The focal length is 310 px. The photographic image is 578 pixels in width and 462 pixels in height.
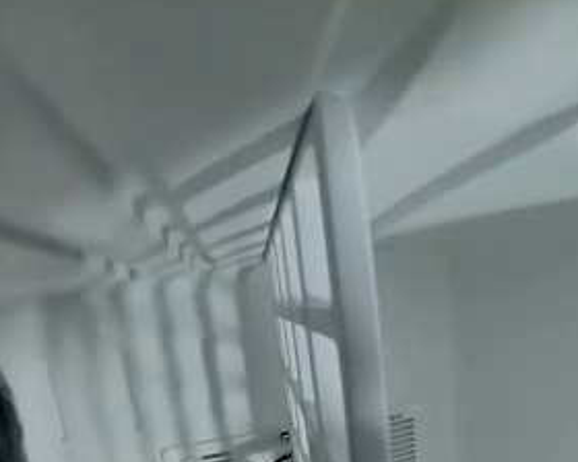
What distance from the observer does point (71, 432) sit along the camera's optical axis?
0.542ft

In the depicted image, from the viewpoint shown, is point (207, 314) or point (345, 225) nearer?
point (345, 225)

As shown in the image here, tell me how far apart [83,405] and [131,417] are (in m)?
0.036

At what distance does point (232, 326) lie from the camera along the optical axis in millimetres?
197

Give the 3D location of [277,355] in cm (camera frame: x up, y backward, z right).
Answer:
(-8.3, -19.8, -0.9)

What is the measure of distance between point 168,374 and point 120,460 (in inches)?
3.12

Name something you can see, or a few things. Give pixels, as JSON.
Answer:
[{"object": "shelf", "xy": [335, 326]}]

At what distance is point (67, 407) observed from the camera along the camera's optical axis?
0.170 meters

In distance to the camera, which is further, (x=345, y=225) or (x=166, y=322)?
(x=166, y=322)

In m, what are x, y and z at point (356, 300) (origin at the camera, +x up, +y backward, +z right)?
(-0.013, -0.060, 0.013)

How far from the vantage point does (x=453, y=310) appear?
215 millimetres

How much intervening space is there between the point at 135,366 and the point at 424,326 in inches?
8.29

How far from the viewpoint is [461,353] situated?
205mm

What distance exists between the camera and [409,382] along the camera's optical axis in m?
0.203

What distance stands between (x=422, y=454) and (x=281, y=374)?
0.133 metres

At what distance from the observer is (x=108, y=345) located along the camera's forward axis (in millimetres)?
186

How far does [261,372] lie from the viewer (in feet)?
0.648
